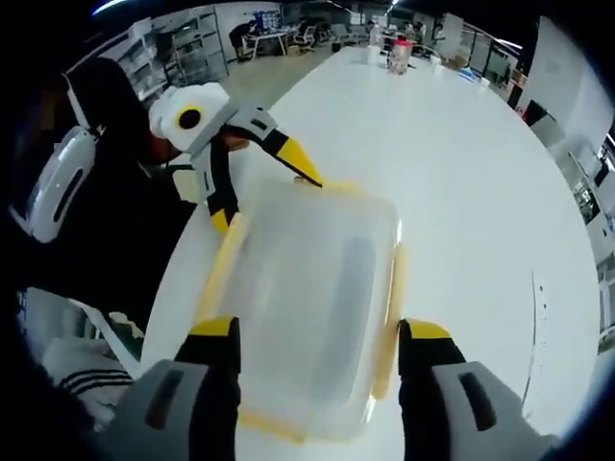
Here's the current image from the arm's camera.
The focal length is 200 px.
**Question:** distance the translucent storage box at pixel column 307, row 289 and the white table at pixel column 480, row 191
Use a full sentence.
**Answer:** From the translucent storage box at pixel column 307, row 289 to the white table at pixel column 480, row 191 it is 34.2 cm.

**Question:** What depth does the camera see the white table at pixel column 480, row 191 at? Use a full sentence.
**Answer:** Looking through the camera, the white table at pixel column 480, row 191 is about 27.7 cm away.

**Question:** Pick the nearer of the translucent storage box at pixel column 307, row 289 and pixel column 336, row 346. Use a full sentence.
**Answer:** Checking the translucent storage box at pixel column 307, row 289 against pixel column 336, row 346, the one with less depth is pixel column 336, row 346.

